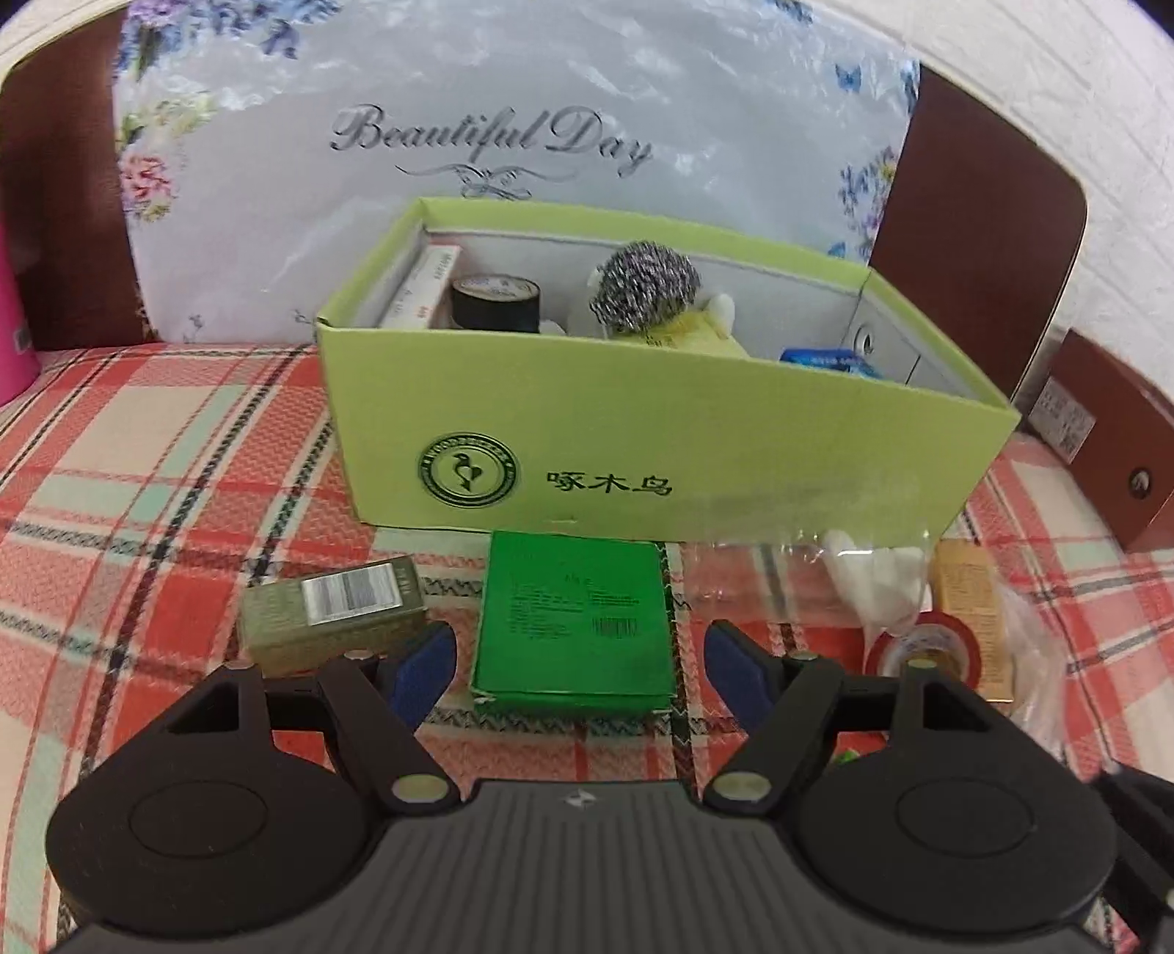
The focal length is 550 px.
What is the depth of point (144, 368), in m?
0.259
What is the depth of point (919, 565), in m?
0.217
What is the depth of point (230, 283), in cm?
27.5
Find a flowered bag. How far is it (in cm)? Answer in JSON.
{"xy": [513, 111], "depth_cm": 22.9}
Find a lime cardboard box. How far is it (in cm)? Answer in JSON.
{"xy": [733, 441], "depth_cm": 18.2}
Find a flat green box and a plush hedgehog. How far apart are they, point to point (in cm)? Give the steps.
Flat green box: at (572, 624), depth ≈ 16.7 cm
Plush hedgehog: at (645, 287), depth ≈ 23.3 cm
Difference in the image plane ≈ 13.8 cm
Depth difference = 23.3 − 16.7 = 6.6 cm
Total distance = √(difference in the image plane² + depth difference²) = √(13.8² + 6.6²) = 15.3 cm
